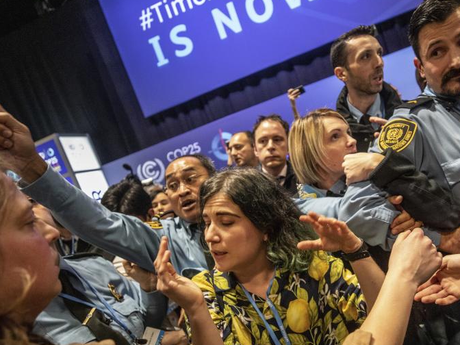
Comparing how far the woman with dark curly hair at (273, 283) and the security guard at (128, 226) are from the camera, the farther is the security guard.
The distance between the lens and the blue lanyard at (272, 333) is 1.25 m.
